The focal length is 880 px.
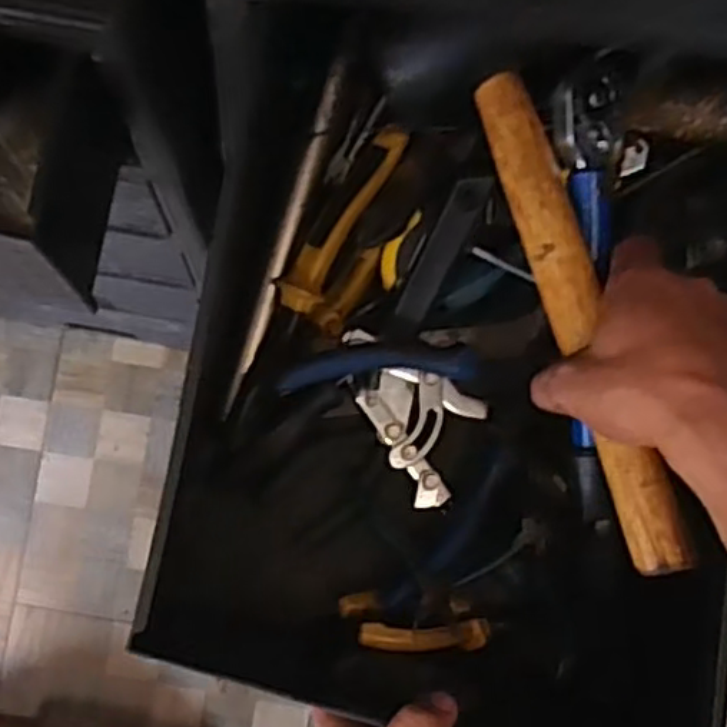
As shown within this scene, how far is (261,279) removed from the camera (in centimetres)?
52.4

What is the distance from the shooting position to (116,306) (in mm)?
960

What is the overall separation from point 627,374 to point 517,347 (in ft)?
0.52

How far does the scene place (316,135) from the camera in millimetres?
527

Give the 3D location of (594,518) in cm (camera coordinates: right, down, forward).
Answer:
(13.0, 9.0, 50.5)

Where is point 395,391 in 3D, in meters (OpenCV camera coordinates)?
(0.019, 0.019, 0.544)

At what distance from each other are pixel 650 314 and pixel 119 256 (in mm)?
553

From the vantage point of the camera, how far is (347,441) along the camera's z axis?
0.54m

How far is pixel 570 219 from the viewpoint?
478 mm

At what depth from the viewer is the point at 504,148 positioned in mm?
487

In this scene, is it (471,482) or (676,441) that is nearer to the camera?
(676,441)

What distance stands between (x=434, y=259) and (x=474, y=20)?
12.2cm

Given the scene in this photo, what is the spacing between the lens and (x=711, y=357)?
395 millimetres

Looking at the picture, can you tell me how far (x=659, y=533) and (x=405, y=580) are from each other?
0.14m

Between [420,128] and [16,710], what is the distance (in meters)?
0.90

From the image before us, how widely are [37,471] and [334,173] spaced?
2.392 ft

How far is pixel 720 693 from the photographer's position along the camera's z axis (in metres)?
0.44

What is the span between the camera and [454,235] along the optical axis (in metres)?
0.51

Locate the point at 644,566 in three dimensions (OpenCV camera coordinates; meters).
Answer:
(0.140, 0.103, 0.444)
